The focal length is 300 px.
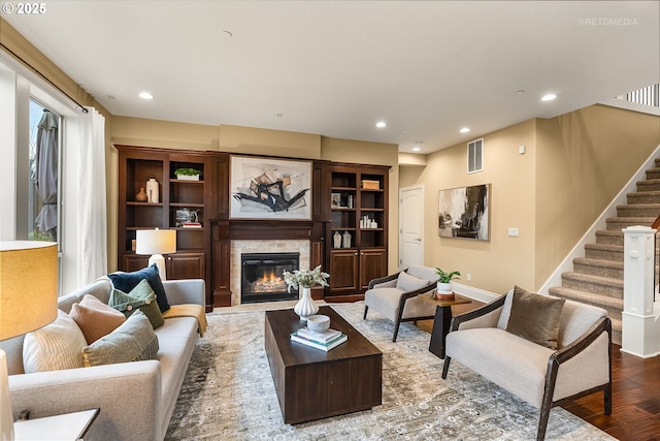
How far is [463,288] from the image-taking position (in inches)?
220

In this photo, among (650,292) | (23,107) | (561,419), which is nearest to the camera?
(561,419)

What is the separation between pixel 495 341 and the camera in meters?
2.29

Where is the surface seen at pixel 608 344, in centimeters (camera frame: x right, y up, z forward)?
(191, -85, 208)

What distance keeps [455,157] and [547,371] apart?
15.3 ft

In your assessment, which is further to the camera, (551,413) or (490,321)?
(490,321)

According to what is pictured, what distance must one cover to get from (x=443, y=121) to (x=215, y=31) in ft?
10.9

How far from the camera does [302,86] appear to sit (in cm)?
339

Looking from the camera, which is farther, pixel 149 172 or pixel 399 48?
pixel 149 172

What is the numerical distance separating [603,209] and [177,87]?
6.30 meters

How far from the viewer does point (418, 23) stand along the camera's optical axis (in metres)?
2.27

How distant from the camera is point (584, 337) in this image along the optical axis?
195cm

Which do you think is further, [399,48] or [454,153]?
[454,153]

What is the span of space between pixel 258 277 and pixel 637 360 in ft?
15.2

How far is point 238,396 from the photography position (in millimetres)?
2307

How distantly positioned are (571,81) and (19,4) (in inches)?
189

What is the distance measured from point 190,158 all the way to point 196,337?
2847mm

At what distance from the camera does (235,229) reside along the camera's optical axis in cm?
479

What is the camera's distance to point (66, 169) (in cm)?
351

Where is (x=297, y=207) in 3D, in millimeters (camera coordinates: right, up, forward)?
(-539, 223, 5059)

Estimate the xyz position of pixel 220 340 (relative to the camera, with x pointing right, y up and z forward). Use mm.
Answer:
(-1219, -1327, 3381)

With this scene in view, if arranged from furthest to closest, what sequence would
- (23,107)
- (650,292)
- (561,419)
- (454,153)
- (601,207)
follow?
(454,153) → (601,207) → (650,292) → (23,107) → (561,419)

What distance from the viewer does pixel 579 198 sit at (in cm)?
459
